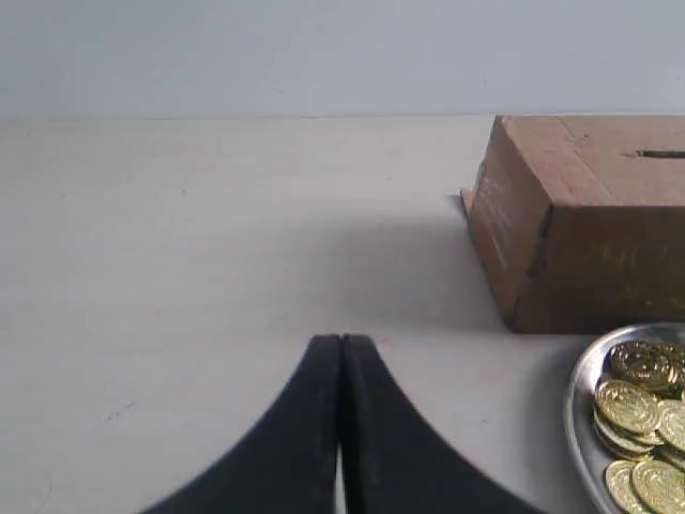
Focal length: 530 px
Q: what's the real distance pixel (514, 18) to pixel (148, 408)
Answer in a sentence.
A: The distance of pixel (514, 18) from pixel (148, 408) is about 55.7 cm.
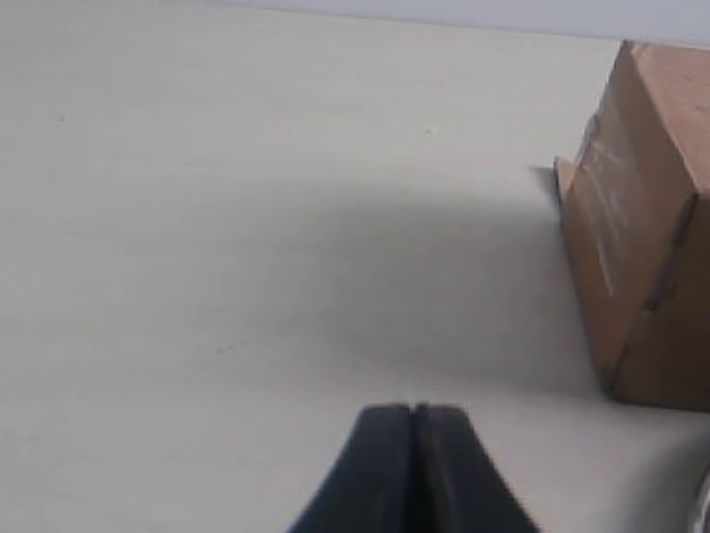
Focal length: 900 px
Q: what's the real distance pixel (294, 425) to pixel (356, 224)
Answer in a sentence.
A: The distance of pixel (294, 425) from pixel (356, 224) is about 13.6 cm.
